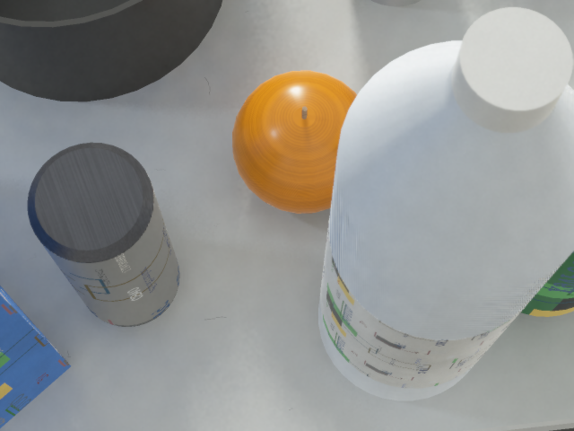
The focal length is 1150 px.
**Question:** What is the distance between the camera and the can at (105, 232)?
**Answer:** 47.5 cm from the camera.

**Question:** What is the distance between the camera and the bottle at (448, 204)?
**Answer:** 34.3 cm from the camera.

**Question:** What is the distance between the camera and pixel (107, 420)?
**Answer:** 58.4 cm from the camera.

